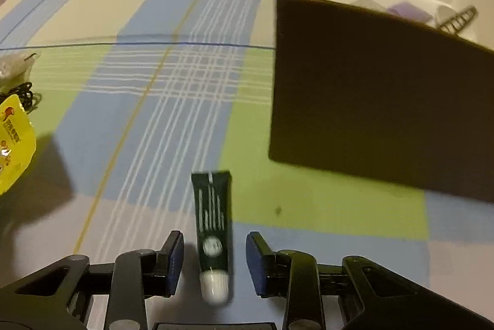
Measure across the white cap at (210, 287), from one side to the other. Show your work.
Physical span ≈ 1.5 cm
Opposite edges: (200, 287), (228, 287)
Span in pixels = 228 - 200 = 28 px
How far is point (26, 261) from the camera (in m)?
0.175
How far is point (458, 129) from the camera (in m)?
0.125
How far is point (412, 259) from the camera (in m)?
0.155
